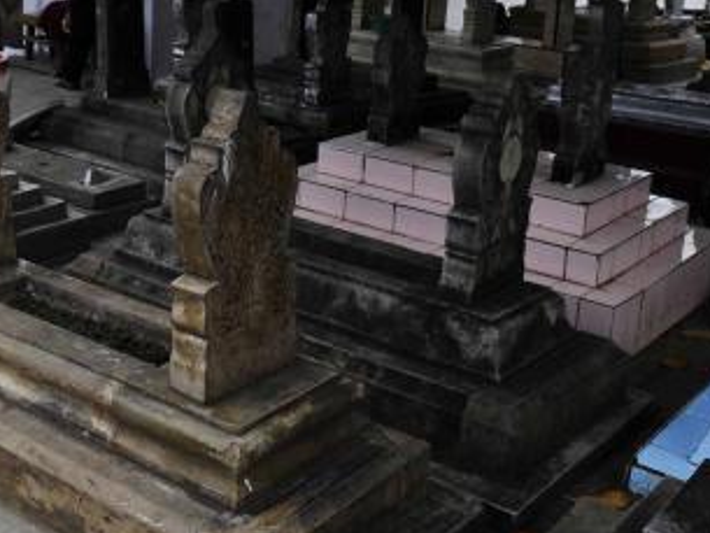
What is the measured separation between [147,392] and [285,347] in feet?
1.60

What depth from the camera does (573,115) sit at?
19.9 ft

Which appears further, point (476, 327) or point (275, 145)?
point (476, 327)

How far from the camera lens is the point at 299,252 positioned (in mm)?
5655

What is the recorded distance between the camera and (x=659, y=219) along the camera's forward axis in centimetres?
641

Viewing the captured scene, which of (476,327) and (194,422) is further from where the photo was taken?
(476,327)

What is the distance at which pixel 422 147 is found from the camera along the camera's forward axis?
262 inches

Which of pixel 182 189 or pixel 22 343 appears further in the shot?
pixel 22 343

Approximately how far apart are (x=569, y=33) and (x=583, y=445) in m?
7.48

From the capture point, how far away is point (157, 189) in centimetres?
751

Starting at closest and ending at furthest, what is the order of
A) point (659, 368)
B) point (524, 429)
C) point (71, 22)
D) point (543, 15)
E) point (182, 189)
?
point (182, 189), point (524, 429), point (659, 368), point (71, 22), point (543, 15)

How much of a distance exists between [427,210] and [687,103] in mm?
3787

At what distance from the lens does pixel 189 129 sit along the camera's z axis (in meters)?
6.27

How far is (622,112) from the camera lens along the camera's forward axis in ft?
30.3

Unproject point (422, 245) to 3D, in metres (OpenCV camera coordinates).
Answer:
(0.35, -0.12, 6.09)

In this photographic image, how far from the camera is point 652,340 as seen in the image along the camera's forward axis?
6296 mm

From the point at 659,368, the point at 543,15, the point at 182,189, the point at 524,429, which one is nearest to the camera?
the point at 182,189

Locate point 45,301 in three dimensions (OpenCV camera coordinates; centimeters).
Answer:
(-124, 14, 441)

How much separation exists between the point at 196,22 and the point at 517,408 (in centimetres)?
385

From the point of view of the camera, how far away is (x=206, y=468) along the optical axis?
337 centimetres

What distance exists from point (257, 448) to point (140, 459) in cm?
42

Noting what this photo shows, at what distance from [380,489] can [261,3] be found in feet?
28.8

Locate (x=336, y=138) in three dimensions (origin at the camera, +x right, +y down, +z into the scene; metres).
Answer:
(-0.12, -0.81, 7.12)
